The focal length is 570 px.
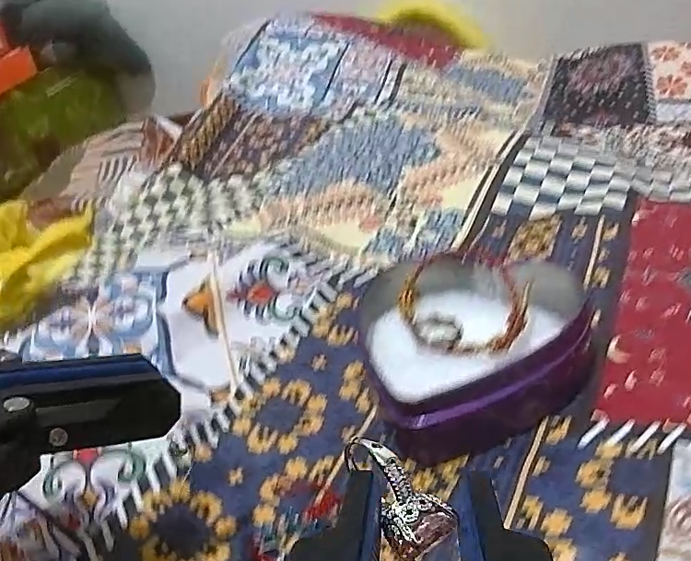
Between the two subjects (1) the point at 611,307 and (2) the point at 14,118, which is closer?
(1) the point at 611,307

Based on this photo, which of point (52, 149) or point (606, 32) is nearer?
point (606, 32)

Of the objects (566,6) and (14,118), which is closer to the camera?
(566,6)

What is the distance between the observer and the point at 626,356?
0.728ft

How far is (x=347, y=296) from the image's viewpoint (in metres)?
0.32

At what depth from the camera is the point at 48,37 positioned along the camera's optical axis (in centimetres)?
145.0

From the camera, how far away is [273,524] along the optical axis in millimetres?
199

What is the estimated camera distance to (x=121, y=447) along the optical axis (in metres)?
0.22

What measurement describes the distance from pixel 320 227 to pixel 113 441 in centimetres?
24.0

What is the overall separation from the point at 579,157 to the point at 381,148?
0.490ft

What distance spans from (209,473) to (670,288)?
23.2 cm

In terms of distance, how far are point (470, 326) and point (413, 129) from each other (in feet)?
0.86

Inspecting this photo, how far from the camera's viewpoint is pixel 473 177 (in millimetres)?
378

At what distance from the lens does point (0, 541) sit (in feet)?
0.61

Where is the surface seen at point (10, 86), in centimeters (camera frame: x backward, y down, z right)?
(-138.6, -58.8, -98.1)

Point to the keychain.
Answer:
[415, 520]

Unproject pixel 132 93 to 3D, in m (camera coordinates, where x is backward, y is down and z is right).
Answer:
(-1.809, -0.658, -0.744)

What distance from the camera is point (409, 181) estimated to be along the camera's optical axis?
0.39m
